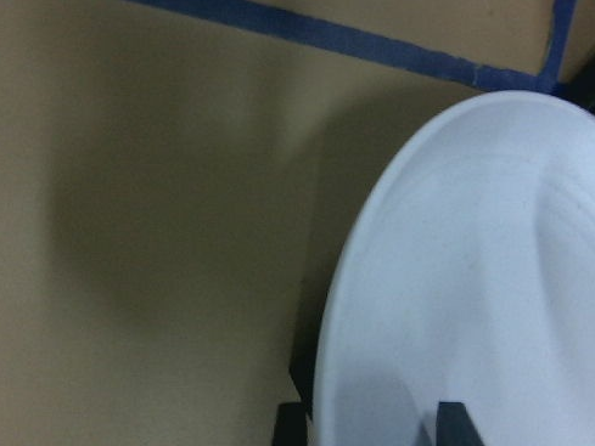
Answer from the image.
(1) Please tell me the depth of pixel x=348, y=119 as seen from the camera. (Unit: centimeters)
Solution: That's 20.7 centimeters.
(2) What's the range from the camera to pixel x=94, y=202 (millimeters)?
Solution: Roughly 193 millimeters from the viewpoint.
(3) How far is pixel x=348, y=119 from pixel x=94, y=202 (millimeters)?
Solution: I'd say 93 millimeters.
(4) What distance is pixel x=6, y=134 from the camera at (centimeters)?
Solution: About 18.4 centimeters from the camera.
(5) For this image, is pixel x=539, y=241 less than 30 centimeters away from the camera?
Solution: Yes.
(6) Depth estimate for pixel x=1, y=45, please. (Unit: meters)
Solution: It's roughly 0.179 meters from the lens.
